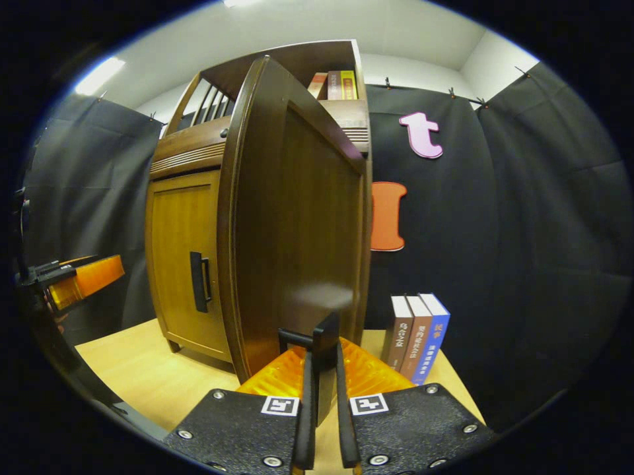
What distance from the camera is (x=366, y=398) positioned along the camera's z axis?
0.061 meters

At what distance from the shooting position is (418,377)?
0.377m

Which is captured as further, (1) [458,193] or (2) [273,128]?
(1) [458,193]

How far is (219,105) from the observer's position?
2.156ft

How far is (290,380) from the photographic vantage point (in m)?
0.084

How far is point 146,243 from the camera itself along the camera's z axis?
43.4 centimetres

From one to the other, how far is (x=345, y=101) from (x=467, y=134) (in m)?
0.847

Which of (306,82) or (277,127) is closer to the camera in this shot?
(277,127)

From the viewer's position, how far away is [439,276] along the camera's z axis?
777mm

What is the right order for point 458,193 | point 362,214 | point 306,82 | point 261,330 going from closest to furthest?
point 261,330 → point 362,214 → point 306,82 → point 458,193

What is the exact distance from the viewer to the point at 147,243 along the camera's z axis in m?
0.434

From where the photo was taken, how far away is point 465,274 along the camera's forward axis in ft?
2.459

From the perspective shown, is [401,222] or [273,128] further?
[401,222]

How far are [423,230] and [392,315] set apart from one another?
19.48 inches

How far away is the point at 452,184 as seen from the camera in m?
0.757

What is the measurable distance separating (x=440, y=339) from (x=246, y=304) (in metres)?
0.460

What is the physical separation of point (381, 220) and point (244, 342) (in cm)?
77.9

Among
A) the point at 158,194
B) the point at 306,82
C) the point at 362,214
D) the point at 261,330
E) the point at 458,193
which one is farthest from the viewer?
the point at 458,193

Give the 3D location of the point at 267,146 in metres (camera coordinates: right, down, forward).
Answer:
(-0.035, -0.073, 0.132)

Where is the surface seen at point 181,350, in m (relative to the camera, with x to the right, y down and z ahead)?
(-0.468, 0.441, 0.518)

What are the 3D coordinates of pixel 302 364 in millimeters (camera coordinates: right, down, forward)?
(-8, 85, 103)

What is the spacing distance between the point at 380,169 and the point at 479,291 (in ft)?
2.537

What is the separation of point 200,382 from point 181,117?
915 millimetres
